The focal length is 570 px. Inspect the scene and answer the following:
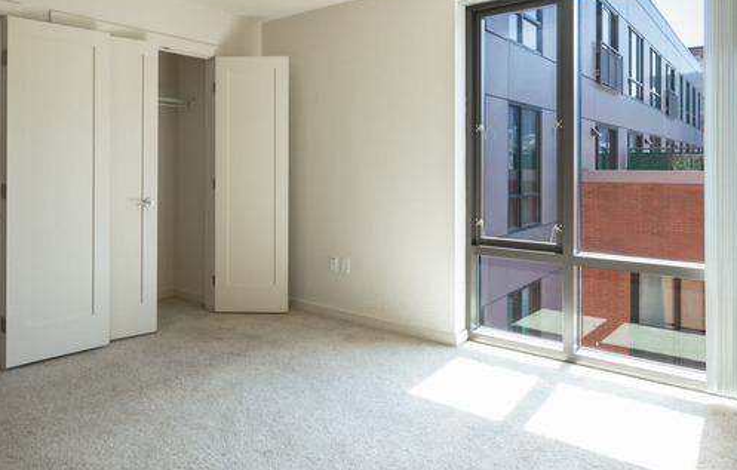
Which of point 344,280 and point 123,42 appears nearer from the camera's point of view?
point 123,42

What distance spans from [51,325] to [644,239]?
388 cm

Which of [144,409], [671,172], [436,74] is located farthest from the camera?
[436,74]

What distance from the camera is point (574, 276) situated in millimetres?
3878

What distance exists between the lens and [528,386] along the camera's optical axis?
3.45m

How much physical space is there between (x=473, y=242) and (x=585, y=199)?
0.84 metres

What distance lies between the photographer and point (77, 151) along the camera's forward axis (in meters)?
3.77

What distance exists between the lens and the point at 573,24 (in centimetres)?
377

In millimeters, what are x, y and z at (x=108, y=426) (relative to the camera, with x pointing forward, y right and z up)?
(2781, -1290, -950)

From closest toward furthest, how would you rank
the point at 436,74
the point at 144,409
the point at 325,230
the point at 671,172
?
the point at 144,409, the point at 671,172, the point at 436,74, the point at 325,230

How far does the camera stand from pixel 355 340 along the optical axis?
4281 mm

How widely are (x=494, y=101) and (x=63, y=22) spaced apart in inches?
123

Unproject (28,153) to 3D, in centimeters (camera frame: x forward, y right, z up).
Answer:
(353, -218, 52)

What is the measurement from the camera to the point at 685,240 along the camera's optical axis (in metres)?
3.51

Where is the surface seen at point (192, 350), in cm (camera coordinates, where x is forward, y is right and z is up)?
(396, -124, -81)

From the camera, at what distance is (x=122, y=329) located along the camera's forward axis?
4.20 meters

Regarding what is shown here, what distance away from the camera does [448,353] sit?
13.2ft

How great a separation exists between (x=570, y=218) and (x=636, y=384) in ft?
3.59

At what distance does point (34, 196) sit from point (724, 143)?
410 centimetres

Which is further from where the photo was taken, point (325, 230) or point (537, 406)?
point (325, 230)

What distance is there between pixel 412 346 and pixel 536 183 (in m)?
1.45

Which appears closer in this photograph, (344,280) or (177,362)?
(177,362)

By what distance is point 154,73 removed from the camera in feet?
14.0
